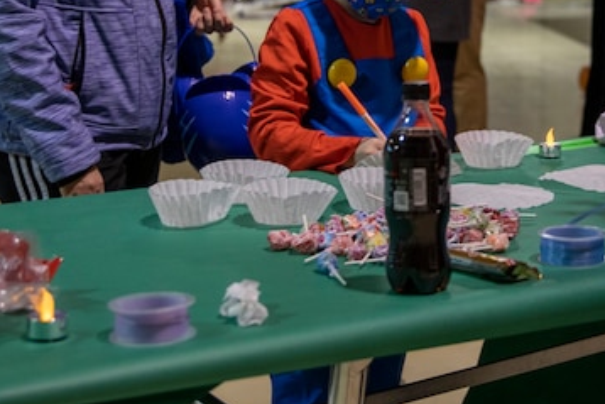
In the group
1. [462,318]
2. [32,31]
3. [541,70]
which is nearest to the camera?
[462,318]

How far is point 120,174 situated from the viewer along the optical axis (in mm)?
2234

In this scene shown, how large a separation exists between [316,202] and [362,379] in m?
0.33

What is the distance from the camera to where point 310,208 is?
1767mm

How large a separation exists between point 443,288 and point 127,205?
627 millimetres

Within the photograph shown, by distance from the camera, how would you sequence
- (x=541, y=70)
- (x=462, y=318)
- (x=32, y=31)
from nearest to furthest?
(x=462, y=318), (x=32, y=31), (x=541, y=70)

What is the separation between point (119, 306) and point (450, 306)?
0.37 meters

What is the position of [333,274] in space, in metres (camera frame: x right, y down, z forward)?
(0.04, 0.09, 1.51)

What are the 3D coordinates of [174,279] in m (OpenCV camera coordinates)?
(-0.16, 0.09, 1.53)

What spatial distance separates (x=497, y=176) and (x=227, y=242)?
1.91 ft

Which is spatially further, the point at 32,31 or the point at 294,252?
the point at 32,31

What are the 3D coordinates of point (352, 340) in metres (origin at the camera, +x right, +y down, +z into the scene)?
(0.05, 0.15, 1.33)

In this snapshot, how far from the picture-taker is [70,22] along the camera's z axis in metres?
2.08

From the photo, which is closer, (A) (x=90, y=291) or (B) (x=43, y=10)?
(A) (x=90, y=291)

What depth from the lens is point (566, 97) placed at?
7.21 meters

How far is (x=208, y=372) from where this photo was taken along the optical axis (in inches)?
49.9

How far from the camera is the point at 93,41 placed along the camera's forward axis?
2.10 m

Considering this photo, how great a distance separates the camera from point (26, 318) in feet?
4.59

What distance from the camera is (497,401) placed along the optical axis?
8.11 feet

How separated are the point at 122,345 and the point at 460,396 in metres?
1.78

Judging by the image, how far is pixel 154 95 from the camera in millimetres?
2220

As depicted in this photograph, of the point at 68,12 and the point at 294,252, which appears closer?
the point at 294,252

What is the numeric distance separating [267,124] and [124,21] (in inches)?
12.0
